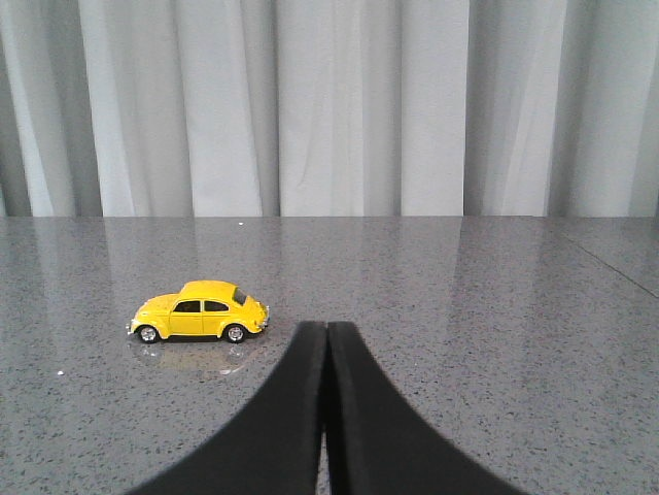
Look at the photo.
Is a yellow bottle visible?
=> no
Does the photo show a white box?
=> no
Depth of the beetle from the viewer? Measure in centimeters. Leave out the unit.
=> 40.4
